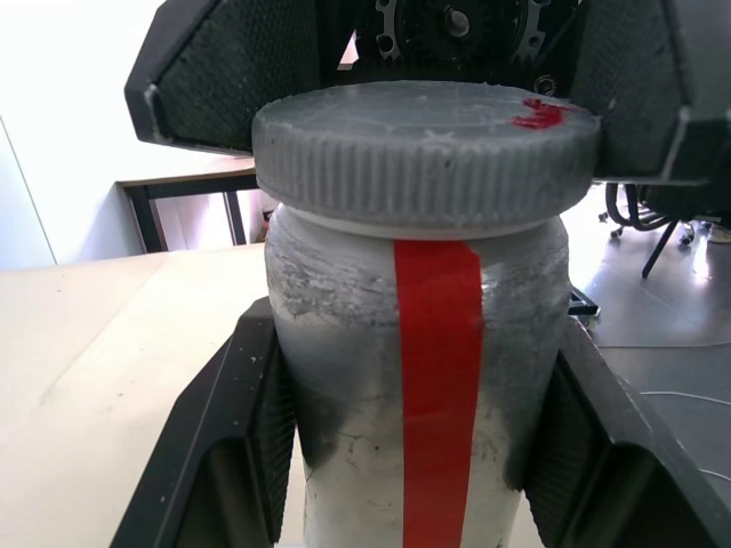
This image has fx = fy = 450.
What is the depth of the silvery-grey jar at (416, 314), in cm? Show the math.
Physical span ≈ 4.3 cm
Edge pixels: (273, 314), (567, 314)
Apparent span = 567 - 273 = 294 px
Depth = focal length × physical span / apparent span = 450 × 4.3 / 294 = 6.6 cm
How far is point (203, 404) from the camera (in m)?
0.062
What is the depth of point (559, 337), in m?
0.064
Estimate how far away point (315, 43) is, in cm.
8.2
